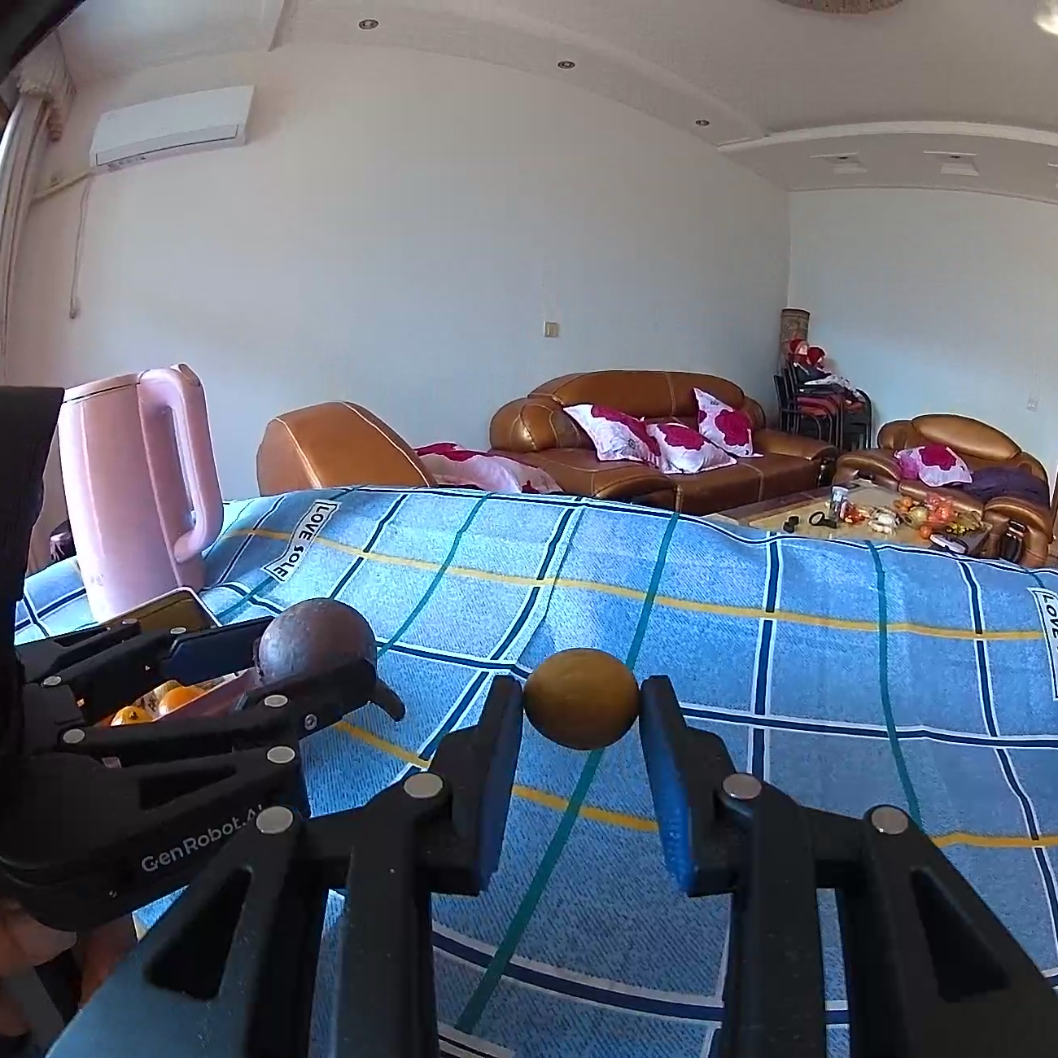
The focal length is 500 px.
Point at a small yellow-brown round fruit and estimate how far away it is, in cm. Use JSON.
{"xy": [581, 699], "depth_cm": 11.5}
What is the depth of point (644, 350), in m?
3.020
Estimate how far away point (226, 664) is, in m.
0.154
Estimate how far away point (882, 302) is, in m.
3.121
